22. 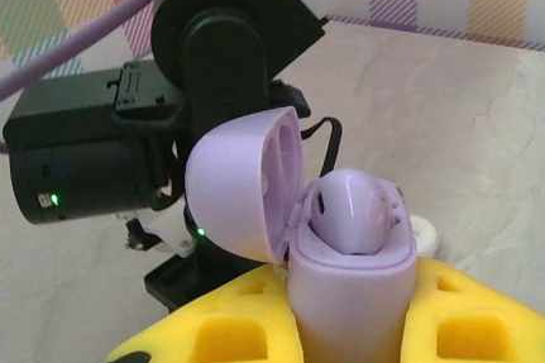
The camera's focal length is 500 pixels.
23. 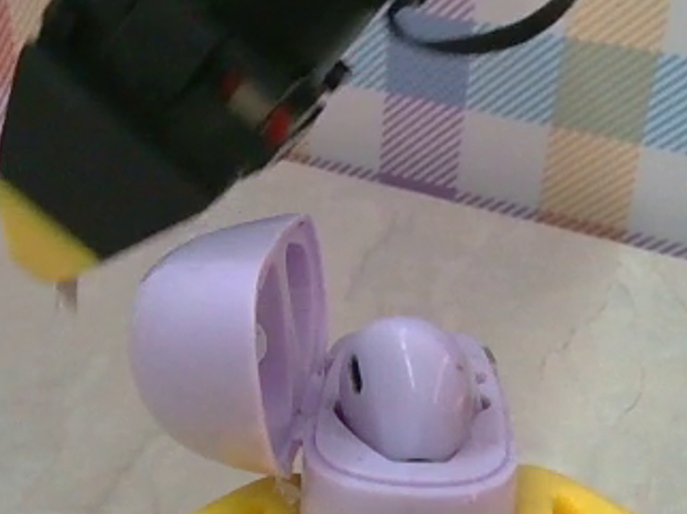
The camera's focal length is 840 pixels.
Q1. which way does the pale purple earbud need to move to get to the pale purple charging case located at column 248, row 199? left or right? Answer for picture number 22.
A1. left

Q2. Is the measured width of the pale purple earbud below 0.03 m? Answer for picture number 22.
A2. Yes.

